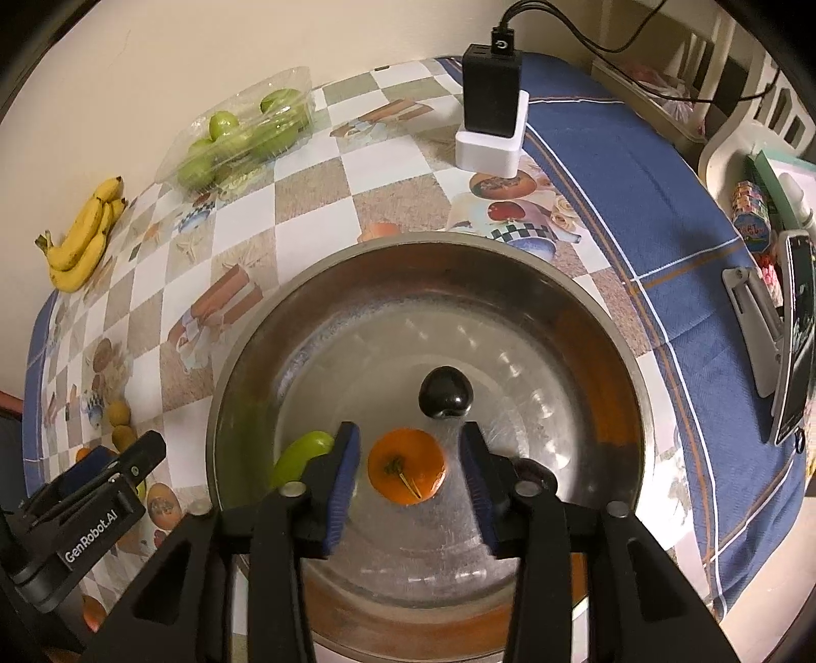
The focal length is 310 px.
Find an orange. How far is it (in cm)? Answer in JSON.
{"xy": [406, 467], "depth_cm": 13.0}
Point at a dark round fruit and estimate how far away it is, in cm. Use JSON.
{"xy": [445, 393], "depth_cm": 14.8}
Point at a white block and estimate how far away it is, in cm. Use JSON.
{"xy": [488, 151], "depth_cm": 19.0}
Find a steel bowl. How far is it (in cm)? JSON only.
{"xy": [510, 255], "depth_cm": 15.2}
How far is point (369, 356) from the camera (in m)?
0.180
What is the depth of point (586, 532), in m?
0.062
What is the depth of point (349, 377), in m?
0.179
